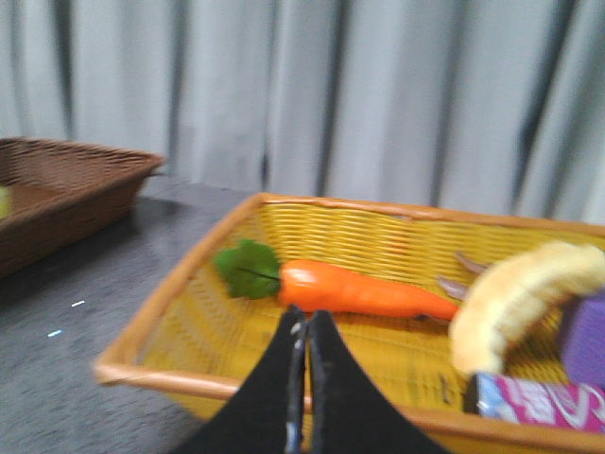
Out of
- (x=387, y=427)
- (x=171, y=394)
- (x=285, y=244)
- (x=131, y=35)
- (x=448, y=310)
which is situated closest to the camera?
(x=387, y=427)

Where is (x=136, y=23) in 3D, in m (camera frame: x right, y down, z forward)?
(-0.240, -0.274, 0.660)

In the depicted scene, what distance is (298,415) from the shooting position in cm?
7.2

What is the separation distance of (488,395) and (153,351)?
0.168m

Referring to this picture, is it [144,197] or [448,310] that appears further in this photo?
[144,197]

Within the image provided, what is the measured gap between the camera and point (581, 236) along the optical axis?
41.5cm

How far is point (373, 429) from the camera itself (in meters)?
0.066

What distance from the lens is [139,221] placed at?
54.3 centimetres

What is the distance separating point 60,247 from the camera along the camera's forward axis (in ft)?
1.478

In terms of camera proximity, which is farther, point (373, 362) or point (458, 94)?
point (458, 94)

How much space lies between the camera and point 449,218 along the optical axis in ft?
1.415

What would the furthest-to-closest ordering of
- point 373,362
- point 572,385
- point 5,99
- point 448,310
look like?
point 5,99 > point 448,310 > point 373,362 > point 572,385

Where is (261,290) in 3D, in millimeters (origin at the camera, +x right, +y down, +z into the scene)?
(-35, 58, 364)

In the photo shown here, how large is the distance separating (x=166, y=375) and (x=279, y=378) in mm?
151

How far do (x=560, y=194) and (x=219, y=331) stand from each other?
0.490 m

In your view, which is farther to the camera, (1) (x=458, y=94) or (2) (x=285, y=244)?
(1) (x=458, y=94)

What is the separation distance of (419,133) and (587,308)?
356 millimetres

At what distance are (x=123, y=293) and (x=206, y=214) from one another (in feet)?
0.674

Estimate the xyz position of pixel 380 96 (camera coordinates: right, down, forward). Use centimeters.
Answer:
(9.6, -15.6, 60.1)

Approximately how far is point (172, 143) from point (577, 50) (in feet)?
1.818

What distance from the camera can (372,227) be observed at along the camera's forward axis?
44.2 centimetres

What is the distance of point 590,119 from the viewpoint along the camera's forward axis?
0.561 meters

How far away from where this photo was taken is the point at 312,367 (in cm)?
9.1
